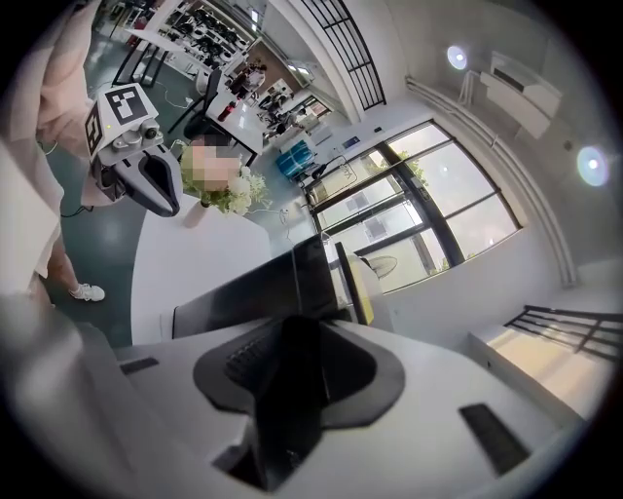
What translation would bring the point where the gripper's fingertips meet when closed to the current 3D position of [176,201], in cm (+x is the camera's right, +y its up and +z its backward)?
(-17.5, 11.8, -6.1)

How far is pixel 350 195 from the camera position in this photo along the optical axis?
354.0cm

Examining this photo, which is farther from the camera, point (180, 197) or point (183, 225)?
point (183, 225)

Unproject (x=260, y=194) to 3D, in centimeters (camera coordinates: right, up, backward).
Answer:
(-13.3, 16.1, -42.8)

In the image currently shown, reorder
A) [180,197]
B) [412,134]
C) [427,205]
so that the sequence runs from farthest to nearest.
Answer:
1. [412,134]
2. [427,205]
3. [180,197]

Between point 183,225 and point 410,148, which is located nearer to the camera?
point 183,225

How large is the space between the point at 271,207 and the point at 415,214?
2.961 meters

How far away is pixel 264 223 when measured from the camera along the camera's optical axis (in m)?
2.208

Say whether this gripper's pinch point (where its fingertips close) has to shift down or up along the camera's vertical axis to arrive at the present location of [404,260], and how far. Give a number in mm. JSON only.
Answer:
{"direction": "down", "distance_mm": 233}

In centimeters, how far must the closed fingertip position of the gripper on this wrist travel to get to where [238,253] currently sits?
60.5

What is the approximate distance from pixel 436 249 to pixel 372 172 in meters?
2.343

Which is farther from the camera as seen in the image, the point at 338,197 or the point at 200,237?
the point at 338,197

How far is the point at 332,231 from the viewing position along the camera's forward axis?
3.646m

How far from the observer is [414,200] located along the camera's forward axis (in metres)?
2.681

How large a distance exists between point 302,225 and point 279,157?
198.1cm

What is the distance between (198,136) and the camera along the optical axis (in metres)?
0.912

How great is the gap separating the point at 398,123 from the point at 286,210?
12.290 feet

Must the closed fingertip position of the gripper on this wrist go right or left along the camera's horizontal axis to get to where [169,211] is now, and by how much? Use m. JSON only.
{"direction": "left", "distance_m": 0.176}

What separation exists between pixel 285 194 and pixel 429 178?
334.8 centimetres

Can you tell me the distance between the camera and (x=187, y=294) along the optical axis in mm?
386

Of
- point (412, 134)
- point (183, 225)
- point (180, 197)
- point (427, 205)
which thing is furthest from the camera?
point (412, 134)

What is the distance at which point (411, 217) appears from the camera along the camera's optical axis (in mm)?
2699

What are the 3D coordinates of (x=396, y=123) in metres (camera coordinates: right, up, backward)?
(2.430, 3.227, -2.779)

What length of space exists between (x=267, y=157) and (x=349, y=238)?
2.807 m

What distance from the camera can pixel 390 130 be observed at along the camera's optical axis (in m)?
2.859

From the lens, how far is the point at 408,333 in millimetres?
2130

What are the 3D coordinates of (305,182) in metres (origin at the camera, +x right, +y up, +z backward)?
(0.045, 1.924, -4.208)
